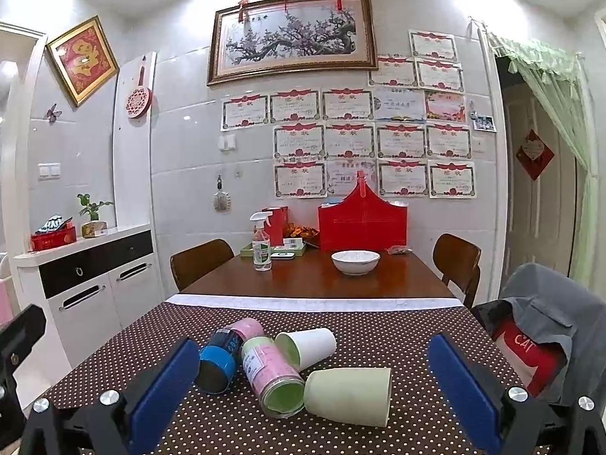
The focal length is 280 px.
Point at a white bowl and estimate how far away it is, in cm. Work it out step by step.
Pixel: (352, 268)
Endpoints: (333, 262), (377, 262)
Apparent size = 377 - 333 = 44 px
Real size ≈ 14.9 cm
Depth = focal length × real size / apparent size = 280 × 14.9 / 44 = 94.8 cm
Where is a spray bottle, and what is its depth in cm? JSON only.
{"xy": [260, 241], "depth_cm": 104.8}
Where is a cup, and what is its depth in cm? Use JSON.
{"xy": [357, 394], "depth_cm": 30.6}
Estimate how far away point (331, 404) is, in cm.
31.3
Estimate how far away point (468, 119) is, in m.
1.287
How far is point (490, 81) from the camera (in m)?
1.192
